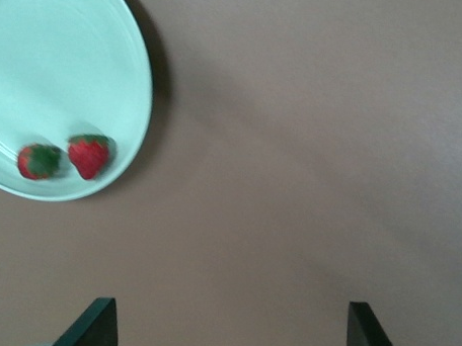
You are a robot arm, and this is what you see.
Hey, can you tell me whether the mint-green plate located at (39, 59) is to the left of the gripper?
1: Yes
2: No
1
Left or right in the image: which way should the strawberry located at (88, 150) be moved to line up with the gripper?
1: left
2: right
2
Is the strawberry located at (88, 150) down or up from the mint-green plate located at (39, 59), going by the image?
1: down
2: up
1
